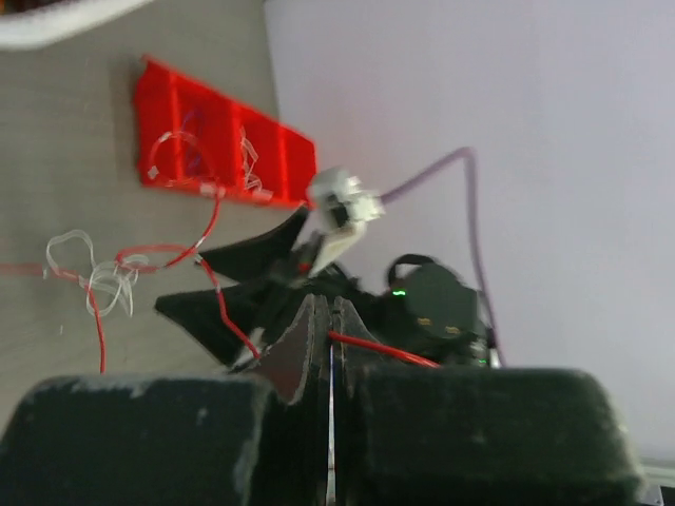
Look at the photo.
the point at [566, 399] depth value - 33mm
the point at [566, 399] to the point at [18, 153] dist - 534mm
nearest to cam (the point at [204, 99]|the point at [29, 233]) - the point at [29, 233]
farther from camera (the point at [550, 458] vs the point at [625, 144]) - the point at [625, 144]
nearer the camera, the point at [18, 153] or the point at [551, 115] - the point at [18, 153]
